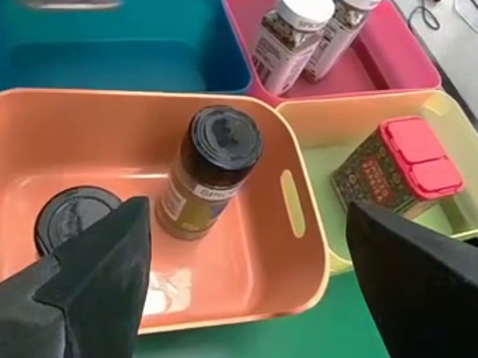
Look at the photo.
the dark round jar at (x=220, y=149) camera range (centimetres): 24.8
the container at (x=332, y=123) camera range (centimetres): 37.4
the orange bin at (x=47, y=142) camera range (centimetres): 30.4
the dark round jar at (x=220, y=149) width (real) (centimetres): 4.0
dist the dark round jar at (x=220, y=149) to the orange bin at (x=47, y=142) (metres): 0.131
